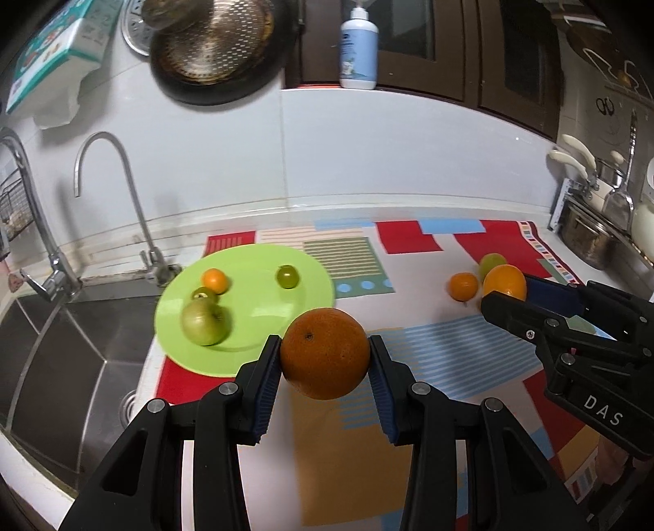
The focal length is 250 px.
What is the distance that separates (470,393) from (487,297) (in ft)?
0.432

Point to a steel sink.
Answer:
(61,360)

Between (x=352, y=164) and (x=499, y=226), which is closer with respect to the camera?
(x=352, y=164)

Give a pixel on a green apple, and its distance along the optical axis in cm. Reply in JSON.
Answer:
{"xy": [203, 323], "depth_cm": 21.6}

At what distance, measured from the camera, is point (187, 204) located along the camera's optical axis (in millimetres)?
382

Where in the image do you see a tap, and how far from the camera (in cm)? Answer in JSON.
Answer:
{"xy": [136, 198], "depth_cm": 26.7}

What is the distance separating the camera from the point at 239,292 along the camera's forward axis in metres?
0.305

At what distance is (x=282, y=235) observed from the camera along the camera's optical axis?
0.404 metres

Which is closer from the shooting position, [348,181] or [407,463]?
[407,463]

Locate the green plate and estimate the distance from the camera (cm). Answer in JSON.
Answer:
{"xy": [262, 311], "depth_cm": 28.1}

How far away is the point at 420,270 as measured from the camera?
34.6 cm

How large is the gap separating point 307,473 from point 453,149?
515mm

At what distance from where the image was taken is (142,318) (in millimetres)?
298

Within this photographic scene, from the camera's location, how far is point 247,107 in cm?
30.0

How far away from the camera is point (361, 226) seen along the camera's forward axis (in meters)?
0.420

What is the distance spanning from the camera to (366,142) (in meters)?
0.362

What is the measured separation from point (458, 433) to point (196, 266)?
35.5cm

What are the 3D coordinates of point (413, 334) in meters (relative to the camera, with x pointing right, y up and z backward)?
(0.096, -0.062, -0.256)

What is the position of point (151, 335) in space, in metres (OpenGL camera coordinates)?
(-0.234, -0.078, -0.275)

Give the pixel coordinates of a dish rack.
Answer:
(593, 233)

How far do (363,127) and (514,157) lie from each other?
0.360 metres

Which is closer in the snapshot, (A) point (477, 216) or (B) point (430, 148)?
(B) point (430, 148)

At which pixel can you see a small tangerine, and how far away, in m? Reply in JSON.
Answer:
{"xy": [213, 281], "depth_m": 0.287}
